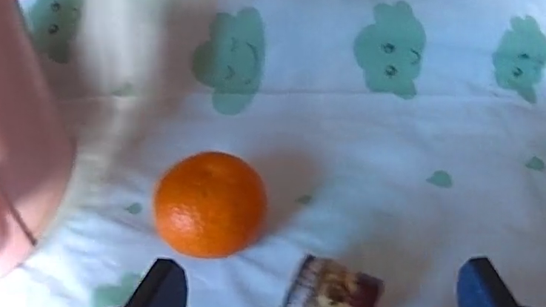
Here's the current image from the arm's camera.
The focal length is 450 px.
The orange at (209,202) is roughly 0.046 metres across.
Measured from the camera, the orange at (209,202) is 0.168 metres away.
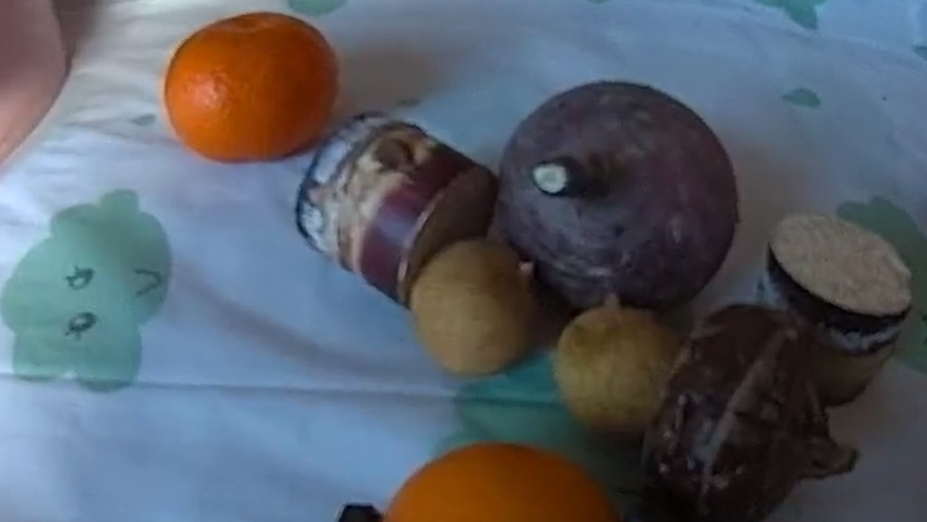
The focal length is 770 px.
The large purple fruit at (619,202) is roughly 0.048 metres across.
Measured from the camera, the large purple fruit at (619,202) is 0.141 metres away.
